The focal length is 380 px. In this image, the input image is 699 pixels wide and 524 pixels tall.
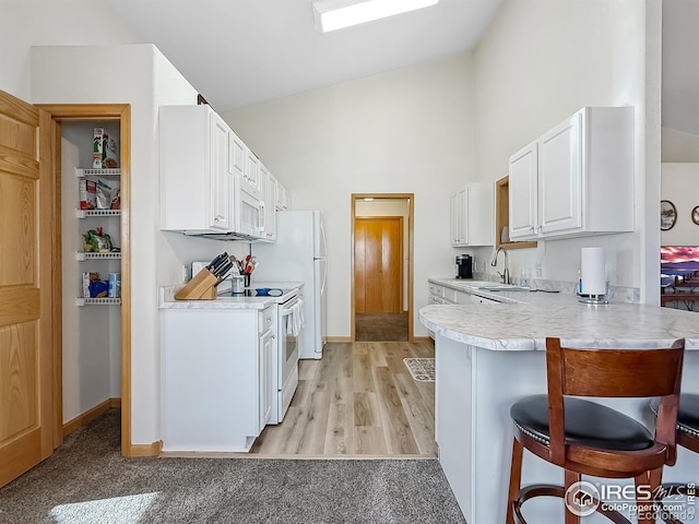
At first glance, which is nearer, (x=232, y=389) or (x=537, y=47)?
(x=232, y=389)

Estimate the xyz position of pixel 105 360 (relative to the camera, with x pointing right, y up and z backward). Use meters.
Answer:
(-1.84, -0.75, -2.86)

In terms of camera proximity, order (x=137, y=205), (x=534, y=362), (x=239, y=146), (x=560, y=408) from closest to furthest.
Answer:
(x=560, y=408), (x=534, y=362), (x=137, y=205), (x=239, y=146)

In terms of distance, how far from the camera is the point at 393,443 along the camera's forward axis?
91.7 inches

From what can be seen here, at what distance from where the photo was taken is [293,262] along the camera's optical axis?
4.39 metres

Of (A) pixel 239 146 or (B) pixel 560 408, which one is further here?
(A) pixel 239 146

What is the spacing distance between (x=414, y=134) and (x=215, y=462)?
4.61 meters

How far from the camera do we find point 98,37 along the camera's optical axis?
267 centimetres

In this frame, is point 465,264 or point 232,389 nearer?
point 232,389

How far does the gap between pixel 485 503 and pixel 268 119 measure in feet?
16.8

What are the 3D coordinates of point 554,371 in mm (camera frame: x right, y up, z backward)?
(546, -293, -1010)

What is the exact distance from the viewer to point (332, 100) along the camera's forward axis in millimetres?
5273

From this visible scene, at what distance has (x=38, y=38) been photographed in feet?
7.14

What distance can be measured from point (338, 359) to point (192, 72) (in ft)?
11.4

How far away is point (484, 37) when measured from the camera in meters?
4.79

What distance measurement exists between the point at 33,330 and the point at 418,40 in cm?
467

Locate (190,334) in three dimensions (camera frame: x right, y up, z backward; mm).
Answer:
(-945, -432, -2254)

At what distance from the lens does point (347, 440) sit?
7.80ft

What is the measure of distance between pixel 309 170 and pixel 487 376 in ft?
14.5

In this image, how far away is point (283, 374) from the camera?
2.76m

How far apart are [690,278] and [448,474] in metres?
3.59

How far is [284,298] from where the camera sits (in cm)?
284

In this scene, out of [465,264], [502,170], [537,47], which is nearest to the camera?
[537,47]
